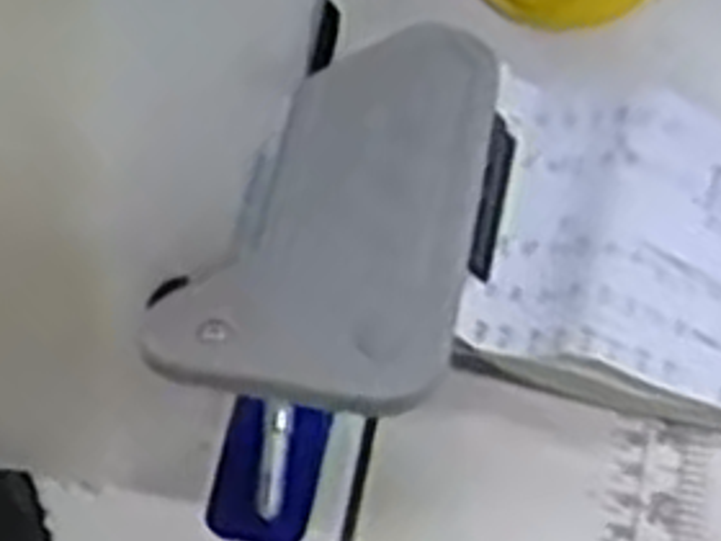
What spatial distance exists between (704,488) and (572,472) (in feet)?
0.12

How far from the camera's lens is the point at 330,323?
1.226 feet

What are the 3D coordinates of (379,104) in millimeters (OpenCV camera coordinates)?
(5, -41, 411)

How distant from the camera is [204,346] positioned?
0.37 m

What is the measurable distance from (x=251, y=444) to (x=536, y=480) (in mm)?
82

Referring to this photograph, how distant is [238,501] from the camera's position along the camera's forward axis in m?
0.45

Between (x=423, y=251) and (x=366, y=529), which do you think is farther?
(x=366, y=529)

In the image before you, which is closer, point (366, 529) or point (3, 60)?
point (3, 60)

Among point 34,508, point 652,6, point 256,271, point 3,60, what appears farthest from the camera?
point 652,6

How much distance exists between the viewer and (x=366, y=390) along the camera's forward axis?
1.204ft

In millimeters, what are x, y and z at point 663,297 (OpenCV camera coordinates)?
(87, 8, 480)

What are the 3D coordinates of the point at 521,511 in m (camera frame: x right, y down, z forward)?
(0.045, 0.068, 0.460)

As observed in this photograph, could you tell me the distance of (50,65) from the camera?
0.30 meters

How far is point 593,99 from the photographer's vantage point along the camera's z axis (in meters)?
0.53

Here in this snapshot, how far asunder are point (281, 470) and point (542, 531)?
0.07m

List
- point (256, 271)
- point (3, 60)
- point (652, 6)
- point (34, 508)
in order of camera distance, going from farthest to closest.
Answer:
point (652, 6) > point (34, 508) > point (256, 271) > point (3, 60)

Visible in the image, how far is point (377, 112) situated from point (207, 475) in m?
0.12

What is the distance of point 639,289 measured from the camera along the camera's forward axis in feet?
1.58

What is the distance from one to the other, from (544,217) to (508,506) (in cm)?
9.2

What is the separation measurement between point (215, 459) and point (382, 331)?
0.349 ft

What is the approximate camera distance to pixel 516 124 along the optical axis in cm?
52.8

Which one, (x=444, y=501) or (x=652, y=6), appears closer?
(x=444, y=501)

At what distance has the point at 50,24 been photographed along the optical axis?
0.30 m
